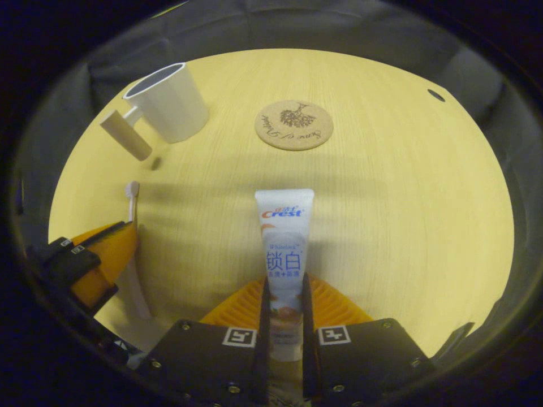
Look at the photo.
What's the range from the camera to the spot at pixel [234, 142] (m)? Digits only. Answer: 0.170
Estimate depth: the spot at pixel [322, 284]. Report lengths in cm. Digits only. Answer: 11.5
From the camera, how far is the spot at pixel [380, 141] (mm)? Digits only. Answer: 162
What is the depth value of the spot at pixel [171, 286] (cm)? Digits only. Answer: 13.1
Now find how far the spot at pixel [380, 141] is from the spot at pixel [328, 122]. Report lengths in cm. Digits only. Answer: 6.2
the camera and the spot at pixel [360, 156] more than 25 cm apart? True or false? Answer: False.
